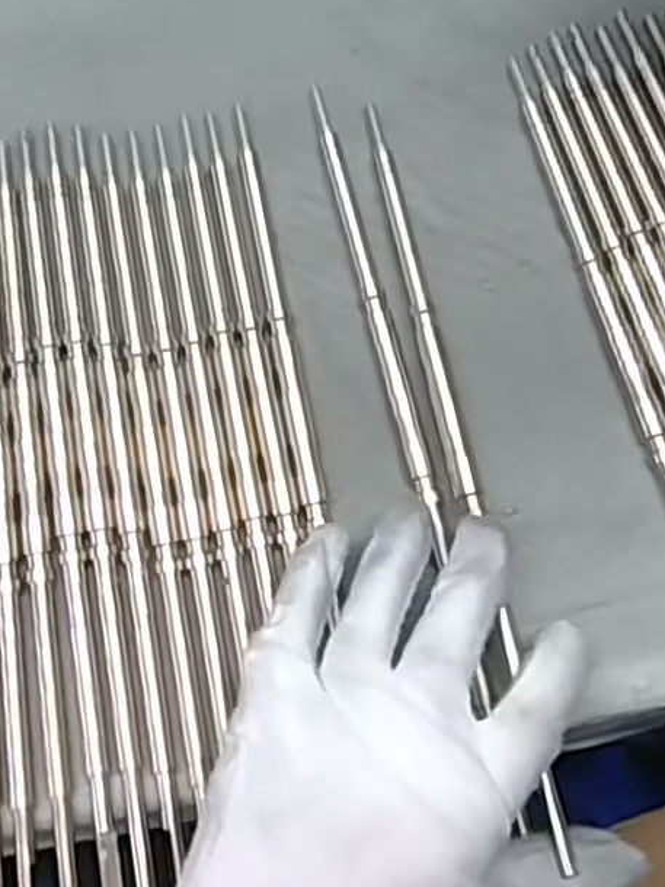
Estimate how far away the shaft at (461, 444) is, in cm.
32.8
